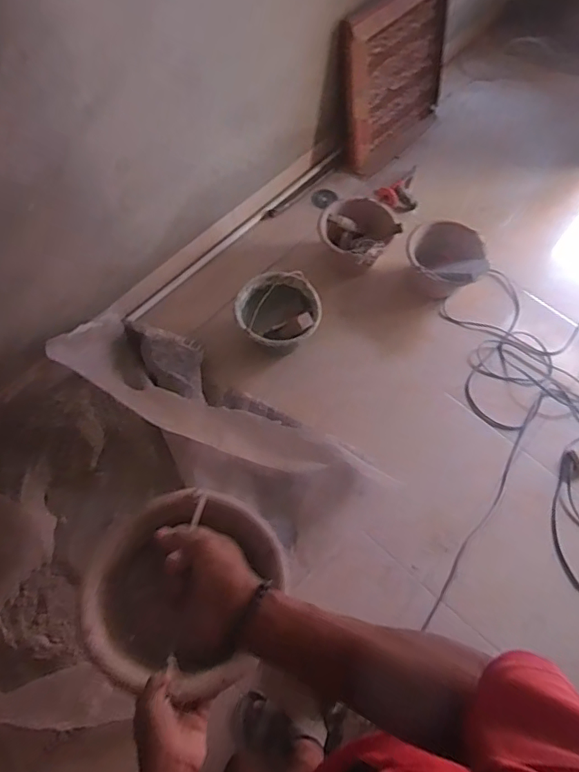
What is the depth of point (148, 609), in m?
0.614
